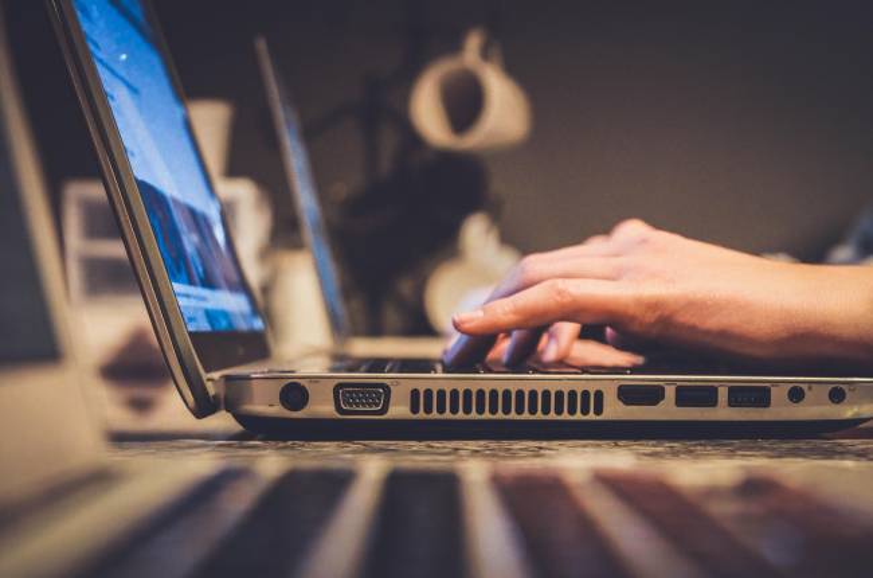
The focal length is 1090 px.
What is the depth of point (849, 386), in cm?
34.2
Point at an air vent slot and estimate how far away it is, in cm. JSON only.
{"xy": [505, 402], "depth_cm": 32.9}
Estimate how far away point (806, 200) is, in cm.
112.6
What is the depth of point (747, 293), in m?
0.364
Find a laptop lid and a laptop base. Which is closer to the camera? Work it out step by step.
Laptop lid: at (304, 190), depth ≈ 74.6 cm
Laptop base: at (529, 430), depth ≈ 33.6 cm
Comparison: 33.6 < 74.6
Answer: laptop base
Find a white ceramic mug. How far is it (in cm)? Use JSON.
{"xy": [469, 101], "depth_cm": 103.0}
